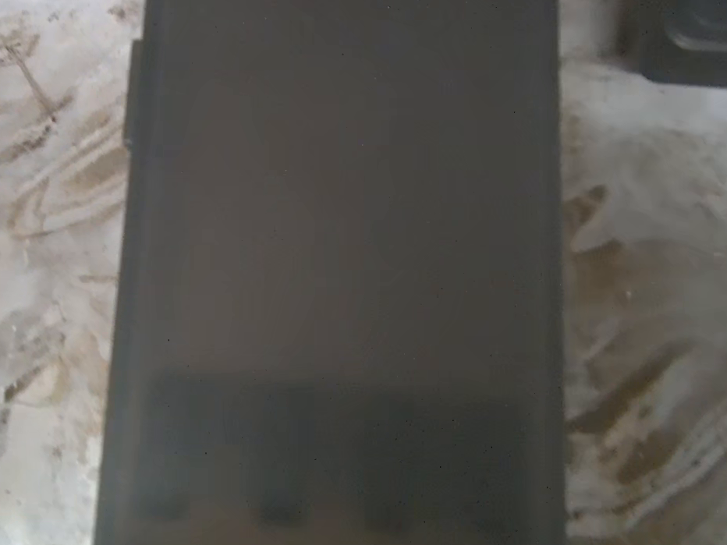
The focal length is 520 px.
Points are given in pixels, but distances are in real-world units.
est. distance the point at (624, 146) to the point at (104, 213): 17.2 cm.
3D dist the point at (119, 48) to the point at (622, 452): 20.8 cm.
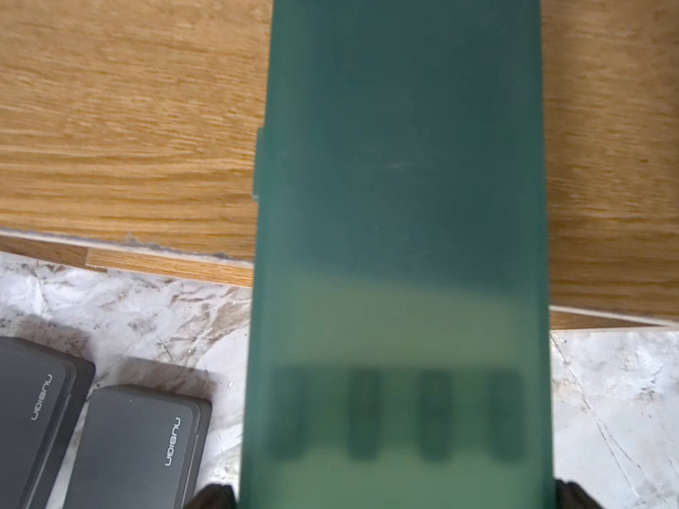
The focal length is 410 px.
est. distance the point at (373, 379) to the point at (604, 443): 25.4 cm.
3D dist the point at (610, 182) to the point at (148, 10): 15.2 cm.
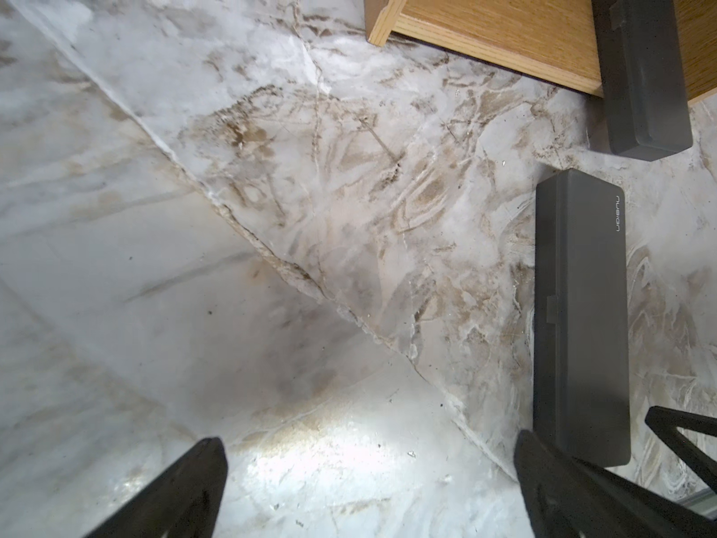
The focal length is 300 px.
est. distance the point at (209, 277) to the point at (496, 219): 19.1 cm.
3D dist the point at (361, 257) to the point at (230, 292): 7.3 cm.
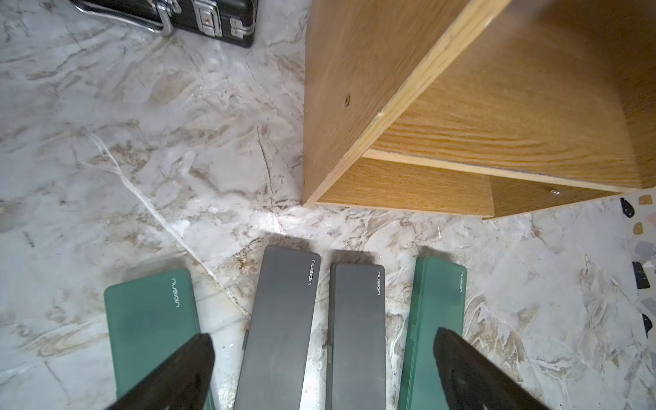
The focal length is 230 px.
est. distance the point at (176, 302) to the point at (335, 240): 19.1 cm.
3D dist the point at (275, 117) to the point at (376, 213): 19.2 cm.
